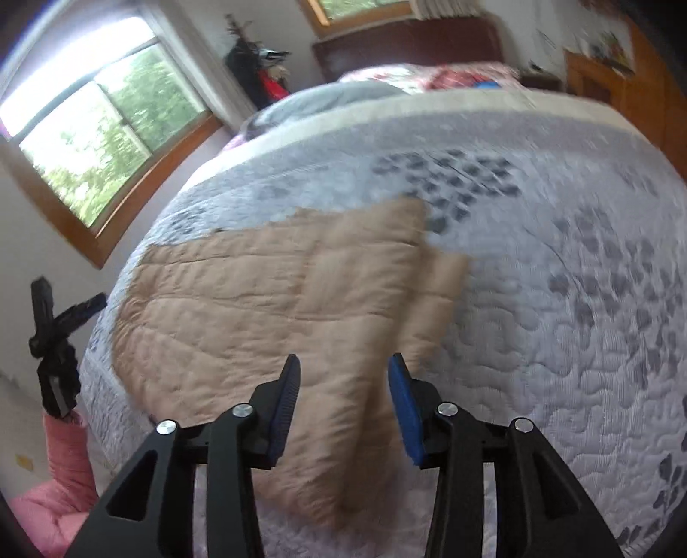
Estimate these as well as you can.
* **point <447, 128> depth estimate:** 14.1 inches
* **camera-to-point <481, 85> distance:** 37.0 inches
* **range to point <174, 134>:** 53.4 inches
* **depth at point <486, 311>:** 7.6 inches
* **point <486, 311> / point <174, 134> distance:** 82.9 inches
